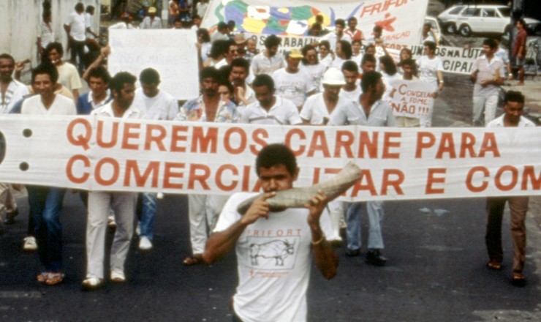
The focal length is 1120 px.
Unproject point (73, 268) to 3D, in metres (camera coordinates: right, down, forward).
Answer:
(-1.68, 0.91, 9.55)

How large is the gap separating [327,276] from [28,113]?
14.9 feet

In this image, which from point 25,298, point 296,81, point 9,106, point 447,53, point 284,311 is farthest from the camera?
point 447,53

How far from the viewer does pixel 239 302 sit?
17.6 ft

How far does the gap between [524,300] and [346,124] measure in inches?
92.9

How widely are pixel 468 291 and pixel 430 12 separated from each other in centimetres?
5342

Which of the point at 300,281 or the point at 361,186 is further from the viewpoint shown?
the point at 361,186

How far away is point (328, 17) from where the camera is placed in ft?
73.2

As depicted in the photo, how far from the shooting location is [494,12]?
169 ft

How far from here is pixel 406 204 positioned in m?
12.8

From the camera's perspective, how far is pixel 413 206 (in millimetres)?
12672

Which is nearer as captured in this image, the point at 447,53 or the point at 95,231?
the point at 95,231

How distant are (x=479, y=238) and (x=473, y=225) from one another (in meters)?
0.62

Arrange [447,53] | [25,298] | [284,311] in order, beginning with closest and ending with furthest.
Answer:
[284,311], [25,298], [447,53]

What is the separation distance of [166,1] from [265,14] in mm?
19854

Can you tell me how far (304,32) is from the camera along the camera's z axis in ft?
72.0

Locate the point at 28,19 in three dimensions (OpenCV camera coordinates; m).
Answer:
(-5.47, -3.19, 25.25)

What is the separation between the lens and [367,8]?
864 inches

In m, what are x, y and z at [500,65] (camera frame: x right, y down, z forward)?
(3.37, -1.40, 16.42)

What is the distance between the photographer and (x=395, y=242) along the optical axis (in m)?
10.8

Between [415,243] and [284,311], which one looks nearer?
[284,311]

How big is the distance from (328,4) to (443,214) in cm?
1088

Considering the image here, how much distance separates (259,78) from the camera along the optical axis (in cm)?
1014
